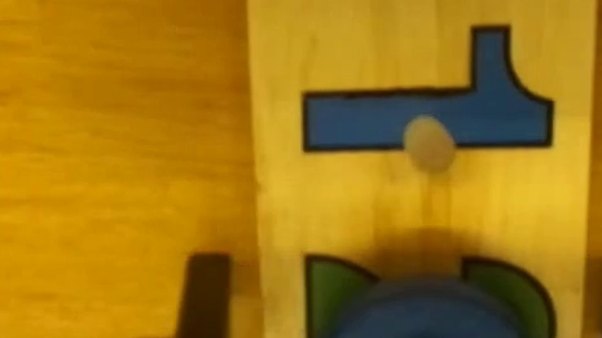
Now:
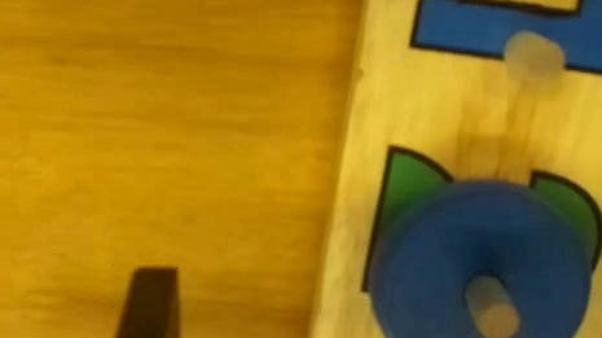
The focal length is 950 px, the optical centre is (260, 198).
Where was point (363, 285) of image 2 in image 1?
moved
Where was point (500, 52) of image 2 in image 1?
moved
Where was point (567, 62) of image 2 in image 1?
moved
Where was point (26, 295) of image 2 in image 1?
out of view
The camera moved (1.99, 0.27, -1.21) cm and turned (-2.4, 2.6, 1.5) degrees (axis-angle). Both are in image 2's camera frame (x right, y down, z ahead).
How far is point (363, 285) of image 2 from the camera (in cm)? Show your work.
Same point in image 1: it moved, so can't triangulate
Depth by eye ≈ 18.3 cm
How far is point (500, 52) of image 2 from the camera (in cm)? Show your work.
Same point in image 1: it moved, so can't triangulate
Depth by eye ≈ 17.0 cm
